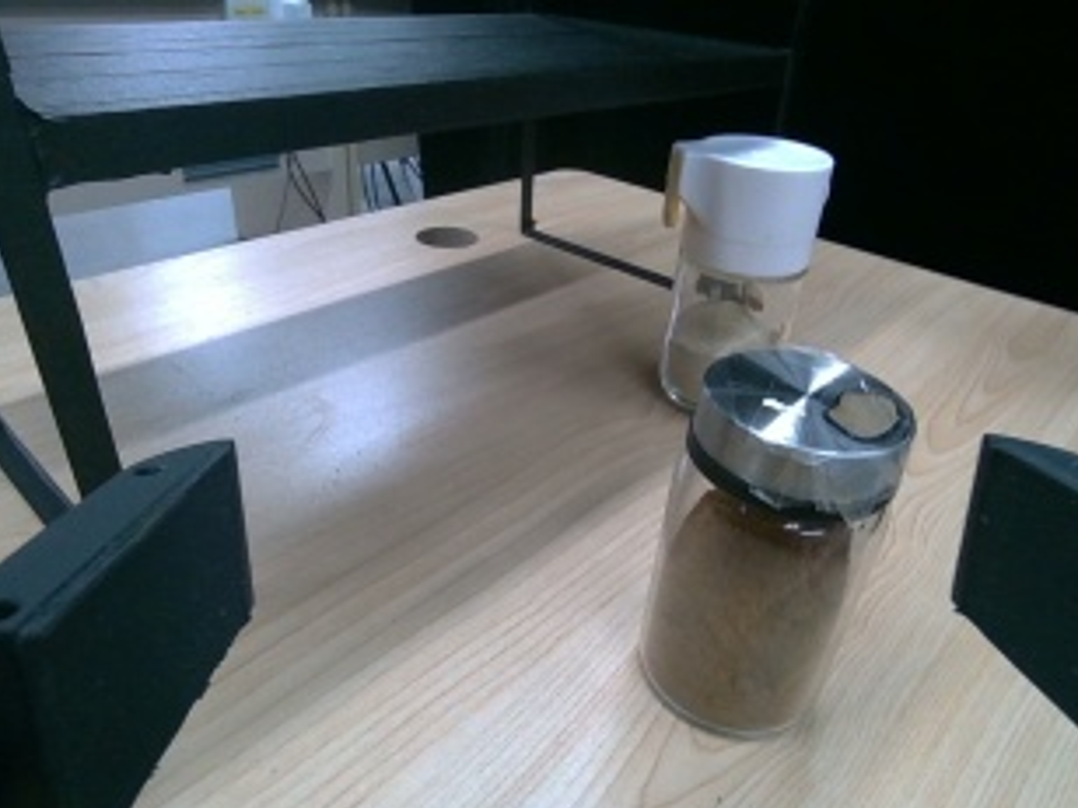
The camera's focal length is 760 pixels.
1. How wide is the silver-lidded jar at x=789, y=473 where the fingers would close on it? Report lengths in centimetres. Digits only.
6.0
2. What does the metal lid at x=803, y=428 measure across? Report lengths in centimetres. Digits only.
5.9
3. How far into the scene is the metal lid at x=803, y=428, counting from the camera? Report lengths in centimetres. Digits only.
22.1
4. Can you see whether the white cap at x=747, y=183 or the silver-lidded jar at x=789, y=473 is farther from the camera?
white cap
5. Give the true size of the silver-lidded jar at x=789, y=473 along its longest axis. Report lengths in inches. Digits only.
5.6
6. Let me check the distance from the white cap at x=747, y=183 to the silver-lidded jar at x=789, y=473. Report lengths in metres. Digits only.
0.216
